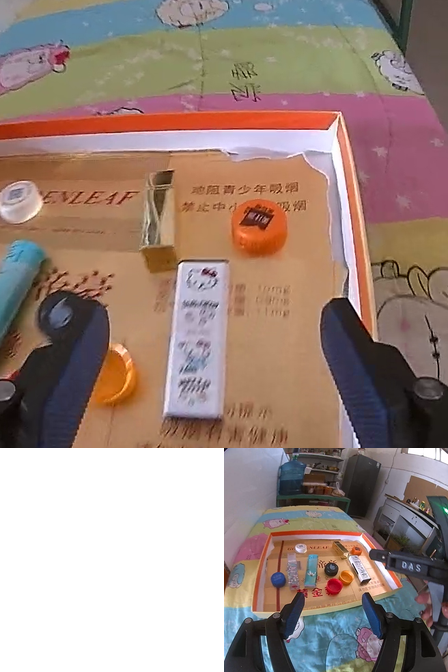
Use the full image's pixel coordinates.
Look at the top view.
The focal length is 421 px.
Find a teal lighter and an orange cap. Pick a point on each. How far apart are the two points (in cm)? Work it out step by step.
Teal lighter: at (4, 308), depth ≈ 19.5 cm
Orange cap: at (258, 226), depth ≈ 21.6 cm
Offset across the image ≈ 14.0 cm
Depth offset = 21.6 - 19.5 = 2.1 cm
Distance = √(offset across the image² + depth offset²) = √(14.0² + 2.1²) = 14.2 cm
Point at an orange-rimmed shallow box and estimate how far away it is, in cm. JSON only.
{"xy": [349, 198], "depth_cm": 21.4}
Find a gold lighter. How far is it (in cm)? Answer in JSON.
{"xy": [159, 219], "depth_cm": 22.1}
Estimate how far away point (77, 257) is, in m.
0.226
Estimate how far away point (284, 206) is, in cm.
24.1
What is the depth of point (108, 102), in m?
0.339
